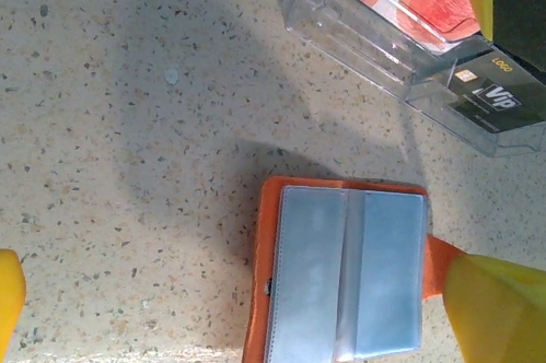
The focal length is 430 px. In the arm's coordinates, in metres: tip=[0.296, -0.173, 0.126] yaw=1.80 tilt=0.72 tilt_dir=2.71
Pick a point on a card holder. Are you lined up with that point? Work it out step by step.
Card holder: pixel (349, 248)
Where the gripper would land if lowered straight down: (115, 210)
Gap right in the picture ≈ 0.126 m
Gap up in the picture ≈ -0.026 m
Picture right, in the arm's axes = (cos(yaw), sin(yaw)) = (cos(1.80), sin(1.80)) = (-0.227, 0.974)
Picture up, in the arm's axes = (-sin(yaw), cos(yaw)) = (-0.974, -0.227)
Move = gap right × picture right + gap up × picture up = 0.126 × (-0.227, 0.974) + (-0.026) × (-0.974, -0.227) = (-0.003, 0.129) m
Goal = tip + move = (0.296, -0.173) + (-0.003, 0.129) = (0.293, -0.044) m
Length of the move = √((-0.003)² + 0.129²) = 0.129 m
Lined up (within 0.02 m)? 0.129 ≥ 0.02, so no
